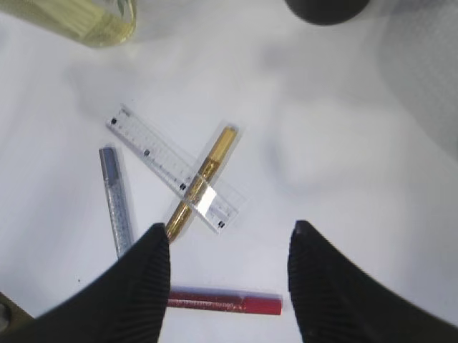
[request] Distance of the ruler seen at (212, 206) from the gripper fingertips? (Unit: inches) Format: JSON
[reply] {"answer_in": 8.2}
[request] Distance of the yellow bottle seen at (96, 23) from the gripper fingertips? (Unit: inches) Format: JSON
[reply] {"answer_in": 10.1}
[request] Distance of the silver pen seen at (115, 192) from the gripper fingertips? (Unit: inches) Format: JSON
[reply] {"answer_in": 9.7}
